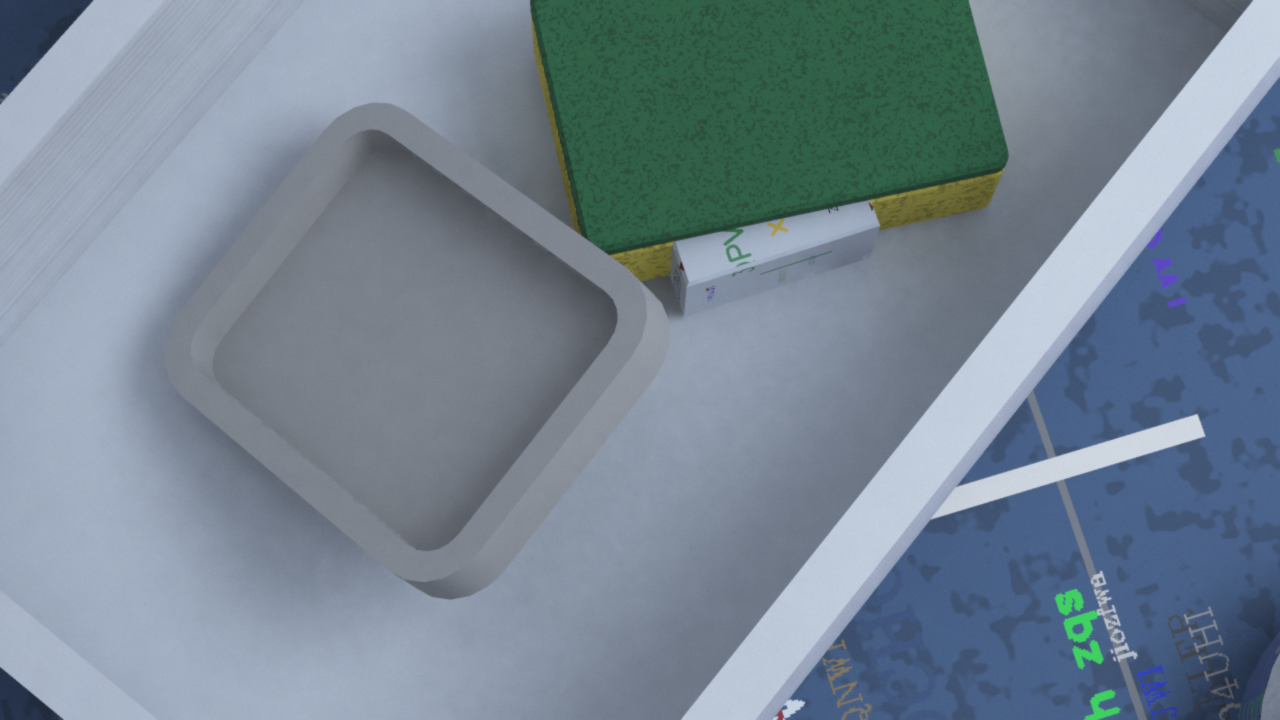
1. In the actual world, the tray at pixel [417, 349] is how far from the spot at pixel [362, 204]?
4.1 cm
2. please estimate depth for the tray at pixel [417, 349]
66.0 cm
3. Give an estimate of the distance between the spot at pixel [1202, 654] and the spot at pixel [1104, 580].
2.7 cm
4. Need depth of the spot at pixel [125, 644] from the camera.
67.2 cm
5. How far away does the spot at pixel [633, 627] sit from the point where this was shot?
67.4 cm
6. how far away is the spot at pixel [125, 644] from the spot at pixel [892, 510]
18.0 cm
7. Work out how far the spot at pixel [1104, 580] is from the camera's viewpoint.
68.0 cm
